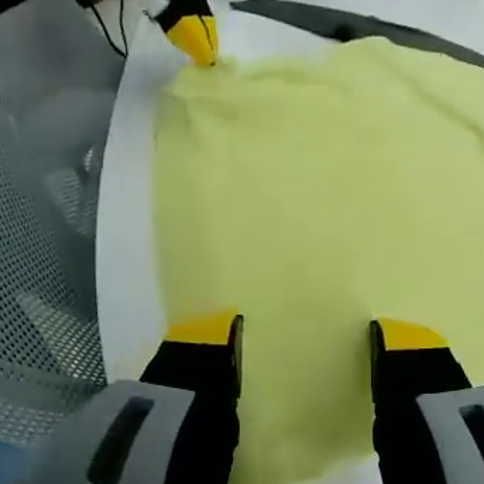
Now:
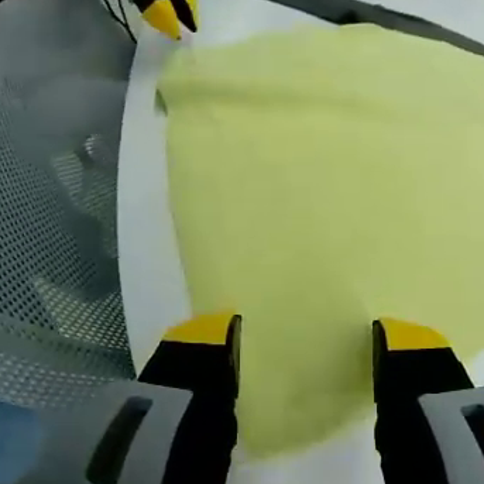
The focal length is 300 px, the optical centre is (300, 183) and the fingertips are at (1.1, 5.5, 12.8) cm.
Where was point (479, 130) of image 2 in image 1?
[481, 143]
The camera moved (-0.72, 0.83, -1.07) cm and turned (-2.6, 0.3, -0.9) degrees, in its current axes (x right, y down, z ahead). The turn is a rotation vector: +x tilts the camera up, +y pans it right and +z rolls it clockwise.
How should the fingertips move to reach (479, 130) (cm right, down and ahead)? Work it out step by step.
Same point in image 1: (481, 143)
Lens distortion: too large to triangulate
Depth ~ 21.5 cm
Right of the camera ~ 14.9 cm
Down from the camera ~ -4.4 cm
From the fingertips = (right, down, depth) - fingertips = (14.9, -4.4, 21.5) - (1.1, 5.5, 12.8) = (13.8, -9.9, 8.7) cm
Between the fingers? no
